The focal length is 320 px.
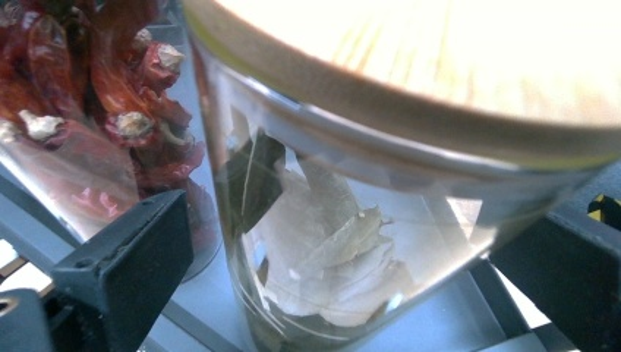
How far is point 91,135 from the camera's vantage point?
0.091 m

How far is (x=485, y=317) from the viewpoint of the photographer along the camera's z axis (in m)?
0.174

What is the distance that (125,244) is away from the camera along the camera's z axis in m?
0.061

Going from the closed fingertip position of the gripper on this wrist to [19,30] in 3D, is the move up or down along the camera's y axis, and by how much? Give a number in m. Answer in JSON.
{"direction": "up", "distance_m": 0.047}

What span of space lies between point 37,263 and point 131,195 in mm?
107

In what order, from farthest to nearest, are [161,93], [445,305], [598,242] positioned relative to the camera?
[445,305] > [161,93] > [598,242]

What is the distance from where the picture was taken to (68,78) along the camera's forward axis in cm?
9.6

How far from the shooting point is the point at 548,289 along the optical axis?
71 millimetres

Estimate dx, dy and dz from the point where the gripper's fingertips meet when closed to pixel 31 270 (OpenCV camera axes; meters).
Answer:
(-0.167, 0.047, 0.067)

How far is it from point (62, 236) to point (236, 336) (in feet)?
0.320

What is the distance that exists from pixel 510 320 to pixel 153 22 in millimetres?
212

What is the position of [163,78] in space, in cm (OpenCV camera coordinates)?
(-5.1, -3.4, 11.1)

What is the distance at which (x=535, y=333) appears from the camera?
0.155 meters

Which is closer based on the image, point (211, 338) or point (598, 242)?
point (598, 242)

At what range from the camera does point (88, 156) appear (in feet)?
0.308

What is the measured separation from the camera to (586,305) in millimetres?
64

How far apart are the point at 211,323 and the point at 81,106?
10.9 centimetres

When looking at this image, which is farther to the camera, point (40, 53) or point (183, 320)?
point (183, 320)

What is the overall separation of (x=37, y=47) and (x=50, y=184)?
0.133ft

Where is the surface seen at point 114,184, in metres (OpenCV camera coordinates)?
(-0.064, 0.003, 0.105)

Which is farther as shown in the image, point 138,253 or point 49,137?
point 49,137

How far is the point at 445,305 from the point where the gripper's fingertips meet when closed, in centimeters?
11.2

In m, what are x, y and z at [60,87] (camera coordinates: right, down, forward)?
(-0.076, -0.027, 0.096)

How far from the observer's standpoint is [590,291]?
63 millimetres

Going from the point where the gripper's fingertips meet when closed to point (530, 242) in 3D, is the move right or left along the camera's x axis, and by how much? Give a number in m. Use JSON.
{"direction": "right", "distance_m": 0.043}

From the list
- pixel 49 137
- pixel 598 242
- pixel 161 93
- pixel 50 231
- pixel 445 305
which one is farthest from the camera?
pixel 445 305
